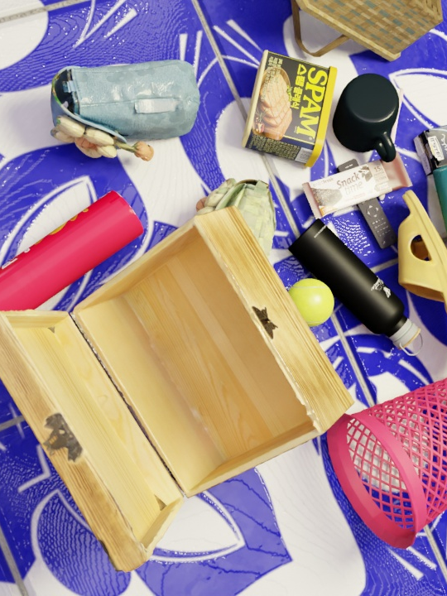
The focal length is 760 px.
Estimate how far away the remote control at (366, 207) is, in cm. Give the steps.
Opposite edges: (345, 162), (390, 246)
True span across the line of sight ≈ 13.8 cm
Span in pixels = √((390 - 345)² + (246 - 162)²) = 95 px
Depth = focal length · true span / span in pixels = 760 · 13.8 / 95 = 110.4 cm
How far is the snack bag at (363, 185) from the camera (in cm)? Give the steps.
Opposite edges: (308, 202), (405, 167)
True span across the line of sight ≈ 14.6 cm
Span in pixels = √((405 - 308)² + (202 - 167)²) = 103 px
Depth = focal length · true span / span in pixels = 760 · 14.6 / 103 = 107.7 cm
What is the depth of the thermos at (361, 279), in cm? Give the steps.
Opposite edges: (301, 233), (417, 348)
True span across the line of sight ≈ 22.6 cm
Span in pixels = √((417 - 301)² + (348 - 233)²) = 163 px
Depth = focal length · true span / span in pixels = 760 · 22.6 / 163 = 105.4 cm
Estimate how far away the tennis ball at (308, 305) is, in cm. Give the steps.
Opposite edges: (299, 280), (325, 322)
True span across the line of sight ≈ 6.6 cm
Span in pixels = √((325 - 299)² + (322 - 280)²) = 49 px
Depth = focal length · true span / span in pixels = 760 · 6.6 / 49 = 102.4 cm
